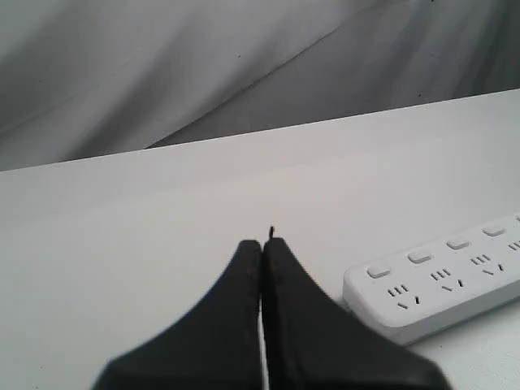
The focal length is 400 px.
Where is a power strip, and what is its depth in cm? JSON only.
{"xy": [438, 284], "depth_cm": 32.6}
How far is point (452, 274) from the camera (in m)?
0.335
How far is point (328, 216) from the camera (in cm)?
46.9
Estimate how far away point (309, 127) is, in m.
0.700
